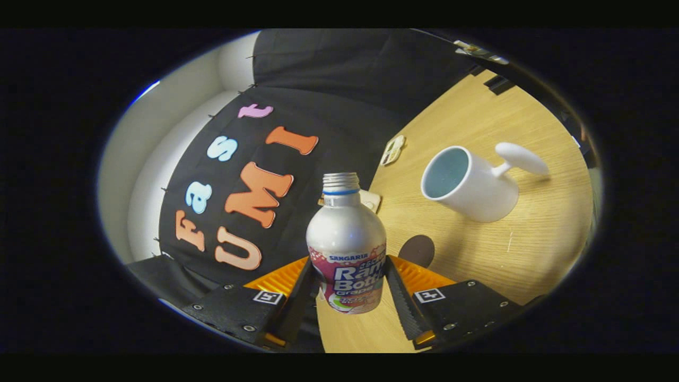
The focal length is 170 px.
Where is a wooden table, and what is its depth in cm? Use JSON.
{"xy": [477, 254], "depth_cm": 13.7}
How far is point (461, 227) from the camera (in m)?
0.182
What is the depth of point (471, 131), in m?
0.207
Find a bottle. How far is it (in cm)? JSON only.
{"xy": [346, 249], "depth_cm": 10.3}
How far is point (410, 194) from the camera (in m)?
0.347
